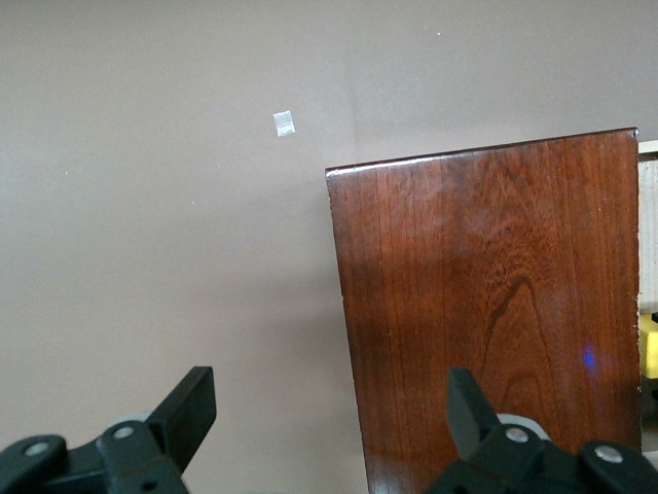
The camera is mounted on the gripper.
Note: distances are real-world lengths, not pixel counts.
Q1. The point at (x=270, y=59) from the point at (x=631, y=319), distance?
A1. 19.5 in

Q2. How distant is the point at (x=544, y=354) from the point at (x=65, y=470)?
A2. 14.2 in

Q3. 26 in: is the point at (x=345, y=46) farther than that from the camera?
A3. No

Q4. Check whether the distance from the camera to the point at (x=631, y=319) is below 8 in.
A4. No

